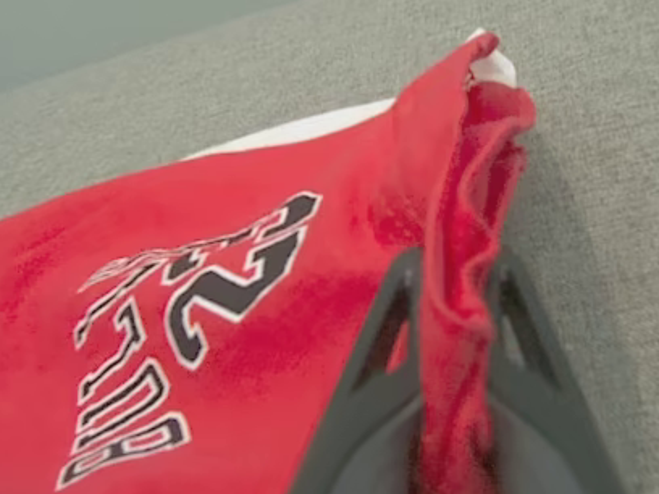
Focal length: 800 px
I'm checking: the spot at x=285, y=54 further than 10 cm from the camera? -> yes
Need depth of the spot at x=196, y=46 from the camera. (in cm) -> roughly 35.4 cm
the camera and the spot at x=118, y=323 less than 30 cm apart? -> yes
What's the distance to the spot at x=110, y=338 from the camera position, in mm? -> roughly 184 mm
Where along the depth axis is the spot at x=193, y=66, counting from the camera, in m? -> roughly 0.335 m
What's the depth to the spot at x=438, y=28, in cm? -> roughly 27.6 cm
